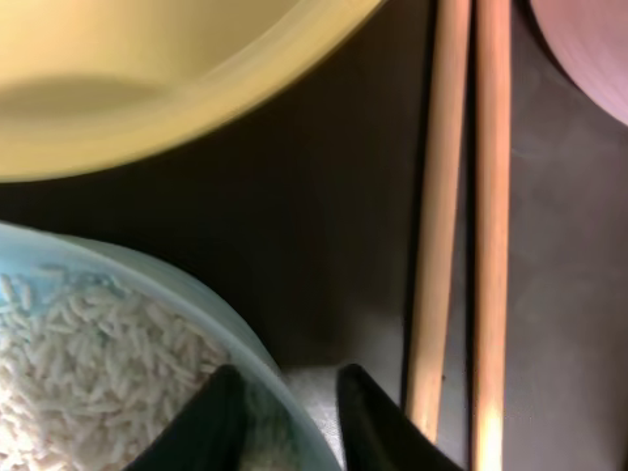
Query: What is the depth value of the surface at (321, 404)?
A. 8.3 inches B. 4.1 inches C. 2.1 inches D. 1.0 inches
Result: B. 4.1 inches
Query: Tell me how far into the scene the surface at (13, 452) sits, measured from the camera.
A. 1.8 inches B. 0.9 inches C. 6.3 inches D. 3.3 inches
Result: D. 3.3 inches
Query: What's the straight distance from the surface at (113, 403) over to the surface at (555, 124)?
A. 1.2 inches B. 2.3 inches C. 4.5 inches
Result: C. 4.5 inches
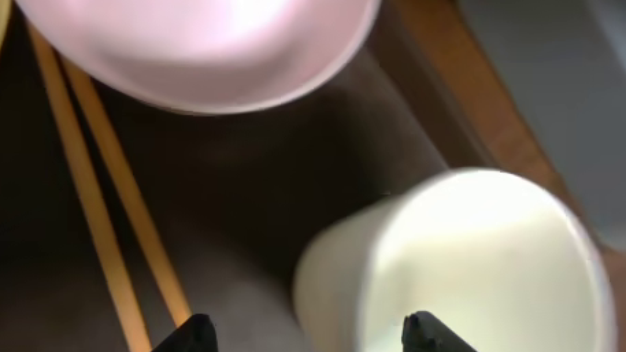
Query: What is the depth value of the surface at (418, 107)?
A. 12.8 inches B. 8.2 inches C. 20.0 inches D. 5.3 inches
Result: B. 8.2 inches
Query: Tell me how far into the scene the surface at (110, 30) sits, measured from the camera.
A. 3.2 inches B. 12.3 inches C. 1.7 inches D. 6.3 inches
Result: D. 6.3 inches
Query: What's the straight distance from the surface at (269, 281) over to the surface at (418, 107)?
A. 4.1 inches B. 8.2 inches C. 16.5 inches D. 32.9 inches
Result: A. 4.1 inches
